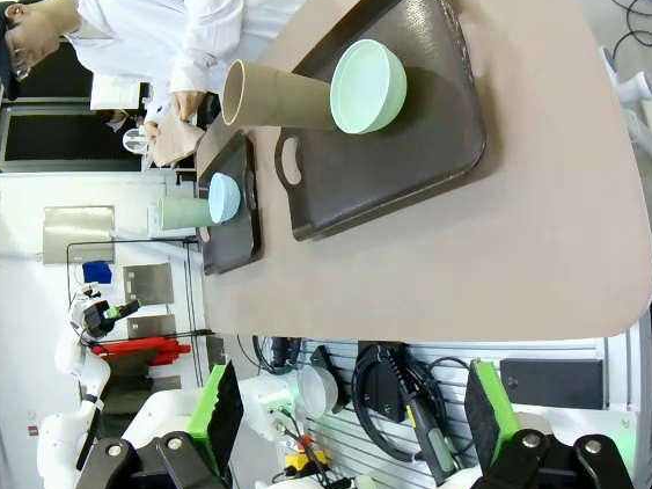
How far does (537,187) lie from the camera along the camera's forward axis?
1.124ft

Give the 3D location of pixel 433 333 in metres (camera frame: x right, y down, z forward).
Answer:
(0.122, 0.101, 0.461)

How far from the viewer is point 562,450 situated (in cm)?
8.7

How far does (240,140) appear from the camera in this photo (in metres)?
0.927

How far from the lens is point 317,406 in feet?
2.900

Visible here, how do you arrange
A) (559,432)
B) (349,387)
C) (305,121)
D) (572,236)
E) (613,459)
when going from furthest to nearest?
(349,387)
(305,121)
(559,432)
(572,236)
(613,459)

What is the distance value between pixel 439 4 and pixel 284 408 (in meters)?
0.978

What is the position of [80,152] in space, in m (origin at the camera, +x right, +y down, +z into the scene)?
(-2.532, -0.950, 3.751)

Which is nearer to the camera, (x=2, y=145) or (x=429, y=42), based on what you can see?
(x=429, y=42)

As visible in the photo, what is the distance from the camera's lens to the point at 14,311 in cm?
328.6

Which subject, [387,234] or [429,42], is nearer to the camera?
[429,42]

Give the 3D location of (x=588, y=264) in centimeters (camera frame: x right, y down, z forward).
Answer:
(21.7, 1.6, 30.1)

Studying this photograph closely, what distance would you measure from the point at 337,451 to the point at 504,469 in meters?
0.944

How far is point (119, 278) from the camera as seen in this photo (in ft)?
12.729

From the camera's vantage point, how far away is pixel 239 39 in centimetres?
88.8

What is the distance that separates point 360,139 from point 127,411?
4.148 m

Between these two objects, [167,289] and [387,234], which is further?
[167,289]

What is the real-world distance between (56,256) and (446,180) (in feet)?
13.881

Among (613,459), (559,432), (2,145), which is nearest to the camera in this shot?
(613,459)

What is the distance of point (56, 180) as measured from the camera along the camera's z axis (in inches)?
143.07

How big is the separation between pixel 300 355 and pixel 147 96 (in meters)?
2.690

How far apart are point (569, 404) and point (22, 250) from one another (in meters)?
4.440

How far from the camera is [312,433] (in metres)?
1.011
